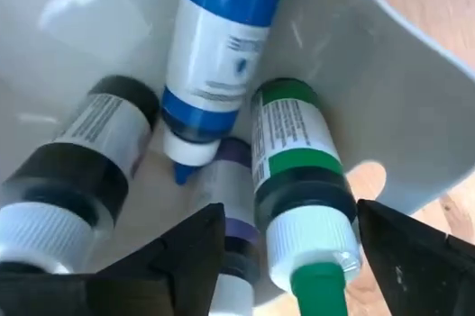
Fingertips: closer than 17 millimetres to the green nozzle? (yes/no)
no
